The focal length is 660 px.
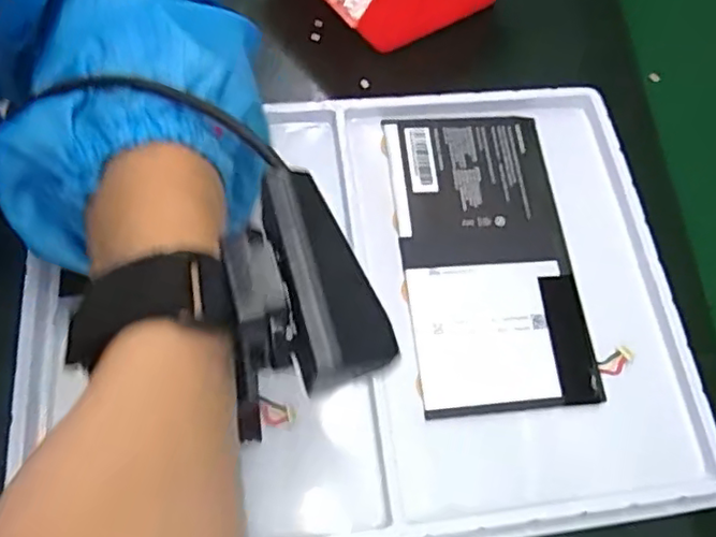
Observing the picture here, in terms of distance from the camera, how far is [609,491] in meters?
0.299

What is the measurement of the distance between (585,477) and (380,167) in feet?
0.635

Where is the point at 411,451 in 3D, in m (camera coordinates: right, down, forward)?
(0.025, 0.085, 0.306)

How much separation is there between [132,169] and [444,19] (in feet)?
0.872

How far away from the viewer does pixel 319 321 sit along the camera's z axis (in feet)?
0.657

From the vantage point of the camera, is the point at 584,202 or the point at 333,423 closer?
the point at 333,423

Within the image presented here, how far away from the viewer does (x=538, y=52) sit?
0.461 meters

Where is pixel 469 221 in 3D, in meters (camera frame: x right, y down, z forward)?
(0.061, -0.026, 0.362)

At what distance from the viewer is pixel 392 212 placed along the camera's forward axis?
1.183 feet

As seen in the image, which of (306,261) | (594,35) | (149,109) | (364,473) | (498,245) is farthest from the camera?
(594,35)

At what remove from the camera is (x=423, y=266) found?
34.7cm

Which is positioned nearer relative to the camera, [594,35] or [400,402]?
[400,402]

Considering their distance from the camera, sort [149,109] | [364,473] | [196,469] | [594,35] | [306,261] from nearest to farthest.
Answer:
[196,469], [306,261], [149,109], [364,473], [594,35]

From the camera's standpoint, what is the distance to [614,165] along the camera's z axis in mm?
378

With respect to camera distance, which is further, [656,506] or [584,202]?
[584,202]

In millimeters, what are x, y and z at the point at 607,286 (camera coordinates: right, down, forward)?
(133, 9, 348)

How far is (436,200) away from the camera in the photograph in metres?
0.366

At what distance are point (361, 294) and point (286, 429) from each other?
0.119 m

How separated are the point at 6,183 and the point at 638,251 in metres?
0.303

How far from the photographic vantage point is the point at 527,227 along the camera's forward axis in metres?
0.362

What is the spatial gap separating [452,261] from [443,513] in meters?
0.127

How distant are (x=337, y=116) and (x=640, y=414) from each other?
0.741ft

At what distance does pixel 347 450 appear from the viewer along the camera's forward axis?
0.991 feet
